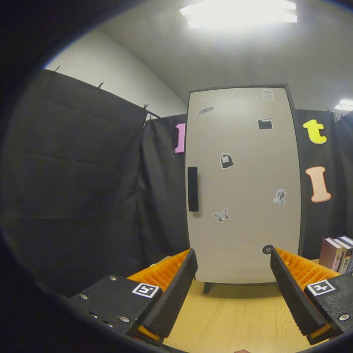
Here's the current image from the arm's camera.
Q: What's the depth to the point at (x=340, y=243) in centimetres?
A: 31.2 centimetres
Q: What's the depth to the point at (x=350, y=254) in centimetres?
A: 23.5 centimetres
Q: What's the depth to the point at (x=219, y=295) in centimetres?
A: 47.1 centimetres
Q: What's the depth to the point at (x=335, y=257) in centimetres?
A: 30.0 centimetres
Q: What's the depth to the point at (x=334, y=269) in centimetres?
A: 28.2 centimetres
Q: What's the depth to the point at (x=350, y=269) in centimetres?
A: 21.4 centimetres
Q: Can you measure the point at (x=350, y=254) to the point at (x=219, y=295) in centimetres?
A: 59.4 centimetres
